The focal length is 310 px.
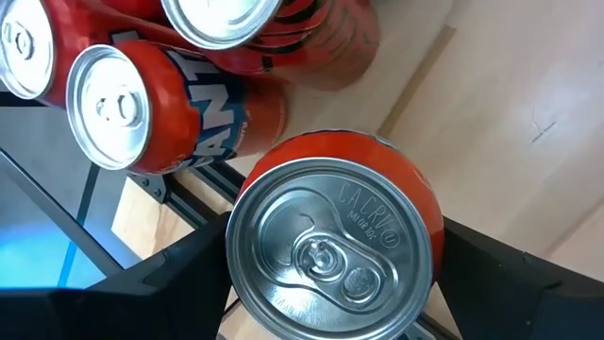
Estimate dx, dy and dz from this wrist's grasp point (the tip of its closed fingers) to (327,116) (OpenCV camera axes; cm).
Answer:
(0.7, -6.0, 11.3)

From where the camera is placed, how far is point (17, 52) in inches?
6.06

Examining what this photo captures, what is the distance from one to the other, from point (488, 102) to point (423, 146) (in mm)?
54

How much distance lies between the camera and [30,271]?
2.243 meters

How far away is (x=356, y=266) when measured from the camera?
0.262ft

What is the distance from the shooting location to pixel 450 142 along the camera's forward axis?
0.233 meters

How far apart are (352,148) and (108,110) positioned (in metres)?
0.116

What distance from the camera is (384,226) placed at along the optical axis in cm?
7.7

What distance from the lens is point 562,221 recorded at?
214 mm

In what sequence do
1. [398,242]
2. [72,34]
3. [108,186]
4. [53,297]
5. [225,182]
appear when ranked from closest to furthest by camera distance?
[53,297] < [398,242] < [72,34] < [225,182] < [108,186]

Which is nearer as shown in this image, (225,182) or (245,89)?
(245,89)

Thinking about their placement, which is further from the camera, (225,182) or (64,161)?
(64,161)

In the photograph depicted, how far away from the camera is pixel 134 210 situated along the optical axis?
39.0 cm

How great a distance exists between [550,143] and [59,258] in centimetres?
266.4

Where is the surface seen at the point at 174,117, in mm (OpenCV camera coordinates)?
(-57, -24, 132)

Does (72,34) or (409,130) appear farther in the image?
(409,130)

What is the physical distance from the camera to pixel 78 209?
186.2 cm

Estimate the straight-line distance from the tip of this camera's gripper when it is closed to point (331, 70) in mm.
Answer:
84

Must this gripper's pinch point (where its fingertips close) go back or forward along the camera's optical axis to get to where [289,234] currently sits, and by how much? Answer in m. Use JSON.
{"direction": "back", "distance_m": 0.026}

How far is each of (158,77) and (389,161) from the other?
0.104 m

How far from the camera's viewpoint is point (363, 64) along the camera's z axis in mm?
189

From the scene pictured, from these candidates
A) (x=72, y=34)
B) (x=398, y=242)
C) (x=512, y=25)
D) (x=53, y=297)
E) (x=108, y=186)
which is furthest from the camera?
(x=108, y=186)

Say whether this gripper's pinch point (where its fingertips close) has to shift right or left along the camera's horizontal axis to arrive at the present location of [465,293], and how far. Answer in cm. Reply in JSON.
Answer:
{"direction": "right", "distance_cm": 3.3}

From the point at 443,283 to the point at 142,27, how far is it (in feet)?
0.638

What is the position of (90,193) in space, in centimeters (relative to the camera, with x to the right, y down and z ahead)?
(-126.5, 11.9, 178.6)

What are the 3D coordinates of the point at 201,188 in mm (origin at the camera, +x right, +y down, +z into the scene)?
(-114, 17, 338)

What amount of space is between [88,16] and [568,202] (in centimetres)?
31.3
